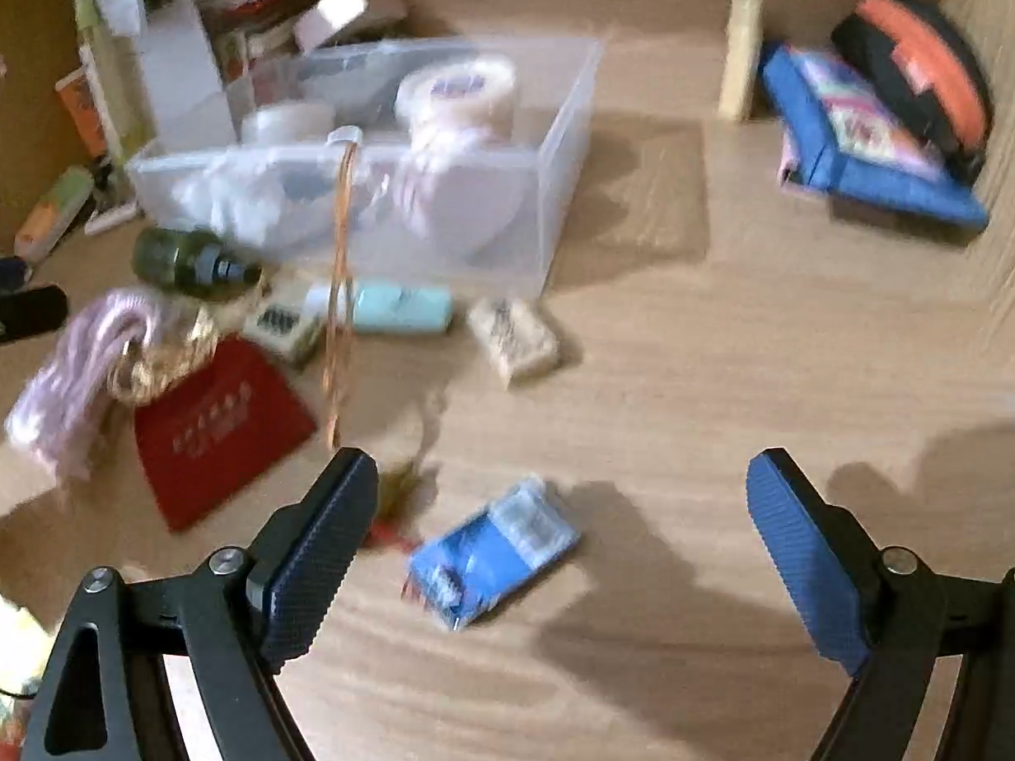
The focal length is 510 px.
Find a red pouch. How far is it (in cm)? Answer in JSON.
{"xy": [217, 424], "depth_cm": 16.7}
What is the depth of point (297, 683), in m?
0.111
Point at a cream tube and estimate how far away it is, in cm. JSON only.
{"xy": [740, 58], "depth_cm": 31.9}
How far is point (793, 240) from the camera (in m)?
0.257
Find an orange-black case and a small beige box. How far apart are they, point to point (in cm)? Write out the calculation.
Orange-black case: pixel (923, 77), depth ≈ 20.6 cm
Small beige box: pixel (519, 337), depth ≈ 19.8 cm
Gap in the image plane ≈ 26.0 cm
Depth gap = 20.6 - 19.8 = 0.8 cm
Total distance = √(gap in the image plane² + depth gap²) = √(26.0² + 0.8²) = 26.0 cm
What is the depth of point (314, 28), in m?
0.324
